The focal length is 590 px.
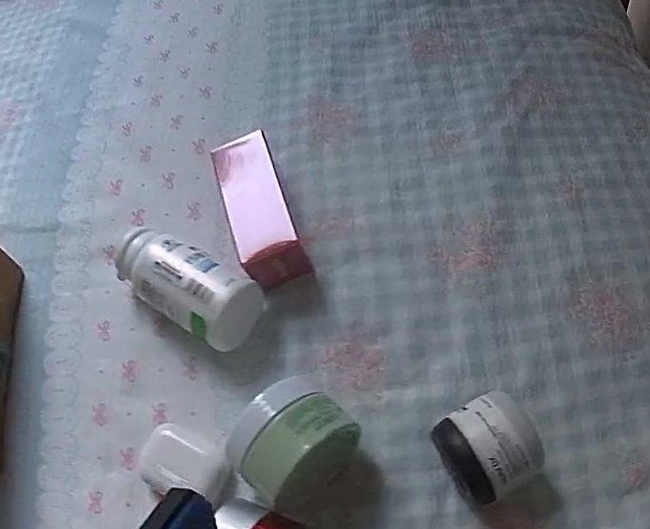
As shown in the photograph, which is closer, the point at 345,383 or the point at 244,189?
the point at 345,383

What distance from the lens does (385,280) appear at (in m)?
0.380

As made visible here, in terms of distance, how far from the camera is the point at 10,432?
37.9 cm

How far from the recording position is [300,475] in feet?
0.950

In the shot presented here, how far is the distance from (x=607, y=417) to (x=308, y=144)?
289 mm

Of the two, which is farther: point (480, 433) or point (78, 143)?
point (78, 143)

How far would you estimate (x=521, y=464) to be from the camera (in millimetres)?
272

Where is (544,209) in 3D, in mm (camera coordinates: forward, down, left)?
(384, -40, -149)

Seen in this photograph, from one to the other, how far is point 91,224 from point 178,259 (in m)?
0.128

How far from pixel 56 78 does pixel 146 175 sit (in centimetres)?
20.1

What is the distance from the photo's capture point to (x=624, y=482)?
0.289 metres

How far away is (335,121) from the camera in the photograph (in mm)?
449

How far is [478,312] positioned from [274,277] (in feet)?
0.436

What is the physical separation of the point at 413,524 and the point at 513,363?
11.5 cm

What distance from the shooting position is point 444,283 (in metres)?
0.372

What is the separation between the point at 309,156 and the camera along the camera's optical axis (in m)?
0.439

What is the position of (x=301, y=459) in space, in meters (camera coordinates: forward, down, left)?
(0.278, 0.095, 0.014)

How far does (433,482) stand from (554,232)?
0.607ft

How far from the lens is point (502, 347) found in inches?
13.55

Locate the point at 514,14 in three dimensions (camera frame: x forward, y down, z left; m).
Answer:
(0.491, -0.237, -0.164)

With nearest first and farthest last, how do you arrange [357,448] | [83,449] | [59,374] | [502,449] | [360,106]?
[502,449] < [357,448] < [83,449] < [59,374] < [360,106]

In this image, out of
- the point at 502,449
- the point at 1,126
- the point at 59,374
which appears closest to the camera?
the point at 502,449
